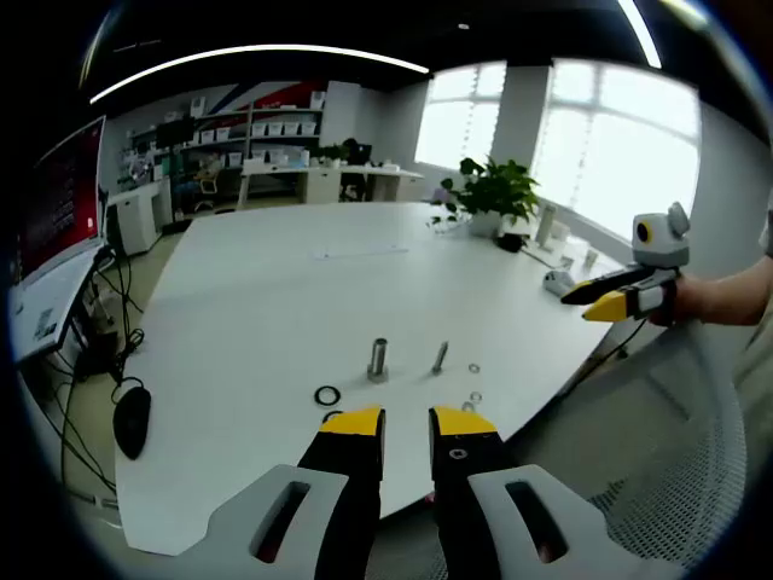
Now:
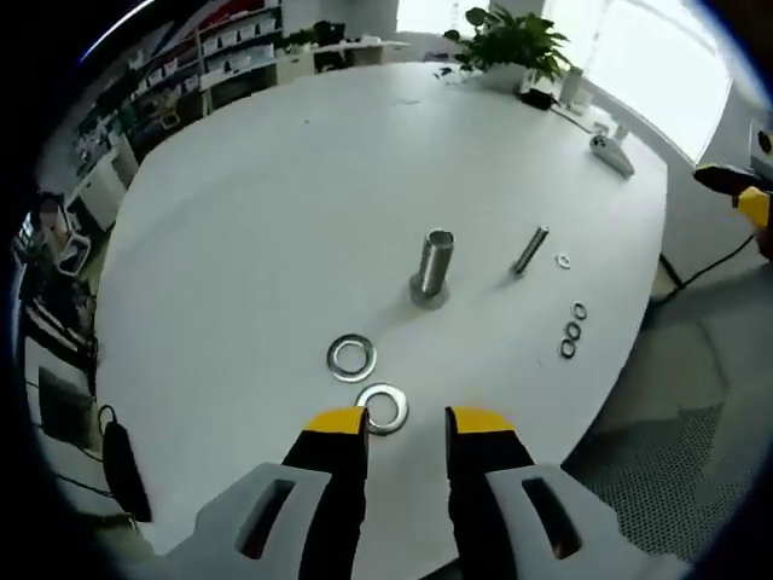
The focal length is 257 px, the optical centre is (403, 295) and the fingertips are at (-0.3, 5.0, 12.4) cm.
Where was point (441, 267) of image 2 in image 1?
[380, 359]
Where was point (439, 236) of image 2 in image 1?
[379, 341]
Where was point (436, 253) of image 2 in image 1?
[378, 350]
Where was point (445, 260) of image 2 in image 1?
[382, 355]
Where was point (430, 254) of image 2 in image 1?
[376, 351]
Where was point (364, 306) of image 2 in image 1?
[340, 375]
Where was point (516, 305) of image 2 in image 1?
[431, 388]
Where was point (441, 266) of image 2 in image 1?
[380, 358]
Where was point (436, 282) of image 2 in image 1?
[378, 367]
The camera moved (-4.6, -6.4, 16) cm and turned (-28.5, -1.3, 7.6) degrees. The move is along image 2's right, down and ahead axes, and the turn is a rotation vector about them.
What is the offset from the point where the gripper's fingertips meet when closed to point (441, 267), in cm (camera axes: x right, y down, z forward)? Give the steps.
Match in image 1: (380, 359)
Lens distortion: small
With the camera's turn undone = (380, 359) rotated by (28.5, 1.3, -7.6) degrees = (386, 231)
Shift in x = 386 − 441 = -55 px
Pixels from centre = 386 − 403 = -17 px
Depth = (focal length × move right − pixels from centre × move ahead) / shift = (257 × (-4.6) − (-17) × 16) / (-55) = (-1182.2 − (-272)) / (-55) = -910.2 / (-55) = 16.5 cm
Right of the camera = (x − centre x) × depth / focal length = (441 − 403) × 16.5 / 257 = 2.4 cm
Down from the camera = (y − centre y) × depth / focal length = (267 − 295) × 16.5 / 257 = -1.8 cm
Offset = (right, down, depth) − fingertips = (2.4, -1.8, 16.5) − (-0.3, 5.0, 12.4) = (2.7, -6.8, 4.1) cm
Would the fingertips close on that exact spot? no
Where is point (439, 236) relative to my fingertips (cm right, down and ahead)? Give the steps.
Match in image 1: (379, 341)
Lens distortion: small
With the camera's turn undone = (379, 341) rotated by (28.5, 1.3, -7.6) degrees = (382, 213)
Shift in x = 382 − 439 = -57 px
Pixels from centre = 382 − 403 = -21 px
Depth = (focal length × move right − pixels from centre × move ahead) / shift = (257 × (-4.6) − (-21) × 16) / (-57) = (-1182.2 − (-336)) / (-57) = -846.2 / (-57) = 14.8 cm
Right of the camera = (x − centre x) × depth / focal length = (439 − 403) × 14.8 / 257 = 2.1 cm
Down from the camera = (y − centre y) × depth / focal length = (236 − 295) × 14.8 / 257 = -3.4 cm
Offset = (right, down, depth) − fingertips = (2.1, -3.4, 14.8) − (-0.3, 5.0, 12.4) = (2.4, -8.4, 2.4) cm
Would the fingertips close on that exact spot? no
